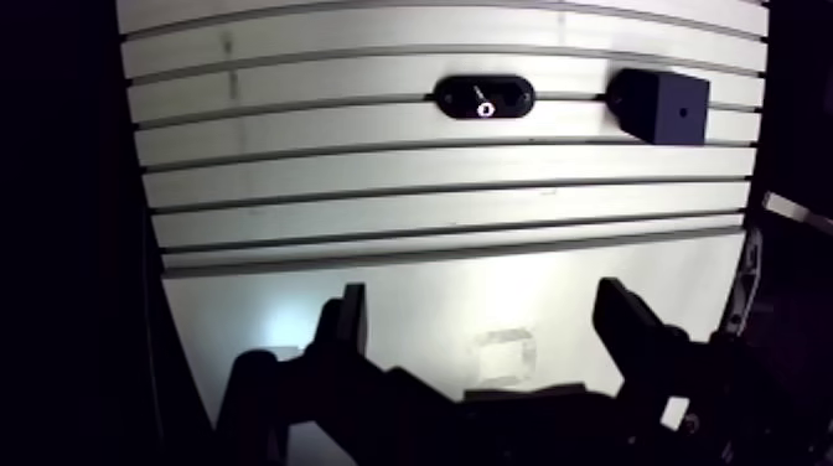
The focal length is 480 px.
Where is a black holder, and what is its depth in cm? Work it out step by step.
Position in the image: (515, 94)
Edge pixels: (425, 97), (536, 97)
Apparent size = 536 - 425 = 111 px
True size: about 11.6 cm
Depth = focal length * true size / apparent size = 480 * 11.6 / 111 = 50.2 cm
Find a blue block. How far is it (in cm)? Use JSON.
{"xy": [657, 92], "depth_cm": 41.7}
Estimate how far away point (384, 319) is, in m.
0.563
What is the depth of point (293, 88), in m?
0.456
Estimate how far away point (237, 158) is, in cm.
48.4
